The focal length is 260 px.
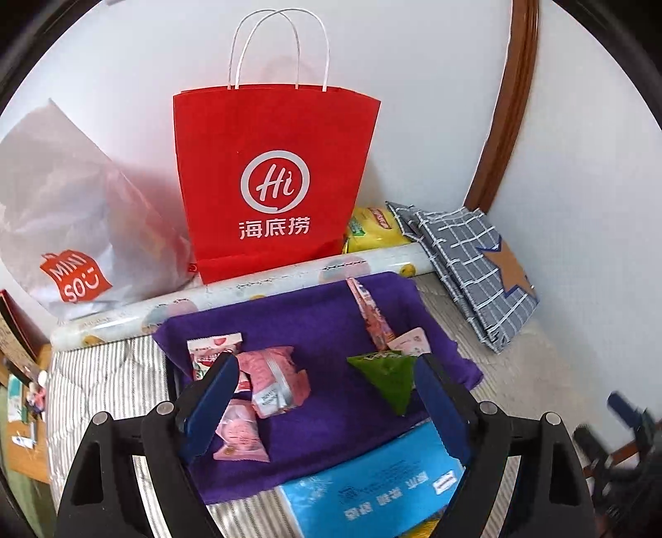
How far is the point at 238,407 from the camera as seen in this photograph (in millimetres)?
217

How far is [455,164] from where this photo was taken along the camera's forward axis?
0.519 metres

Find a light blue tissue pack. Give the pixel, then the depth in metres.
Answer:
(372, 493), 0.152 metres

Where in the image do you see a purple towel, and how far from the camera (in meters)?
(306, 315), 0.335 meters

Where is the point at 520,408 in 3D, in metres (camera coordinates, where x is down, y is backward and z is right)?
(0.182, -0.270, 0.294)

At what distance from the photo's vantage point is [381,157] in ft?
1.457

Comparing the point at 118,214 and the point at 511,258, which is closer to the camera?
the point at 118,214

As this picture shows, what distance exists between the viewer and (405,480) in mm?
161

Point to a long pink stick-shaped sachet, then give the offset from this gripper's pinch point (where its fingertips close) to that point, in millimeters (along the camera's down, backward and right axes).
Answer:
(370, 315), offset (0, -190, 57)

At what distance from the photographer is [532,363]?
0.331 m

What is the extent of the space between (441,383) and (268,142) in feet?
0.879

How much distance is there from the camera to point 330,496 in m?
0.148

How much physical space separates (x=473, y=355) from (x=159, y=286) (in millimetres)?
464

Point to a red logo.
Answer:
[74, 277]

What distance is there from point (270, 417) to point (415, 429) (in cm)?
14.6

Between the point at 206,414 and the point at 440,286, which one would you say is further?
the point at 440,286

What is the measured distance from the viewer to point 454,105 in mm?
392

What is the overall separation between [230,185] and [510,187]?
66.1 cm

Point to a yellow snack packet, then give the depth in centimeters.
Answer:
[372,230], 43.8 centimeters

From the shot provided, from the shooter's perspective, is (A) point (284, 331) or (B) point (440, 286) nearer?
(A) point (284, 331)

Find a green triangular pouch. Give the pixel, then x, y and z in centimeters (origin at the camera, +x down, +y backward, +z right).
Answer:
(385, 375), at (9.2, -25.3, 6.2)

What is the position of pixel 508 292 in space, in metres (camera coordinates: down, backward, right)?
(0.009, -0.413, 0.361)

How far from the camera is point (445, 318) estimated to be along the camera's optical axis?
0.381 metres
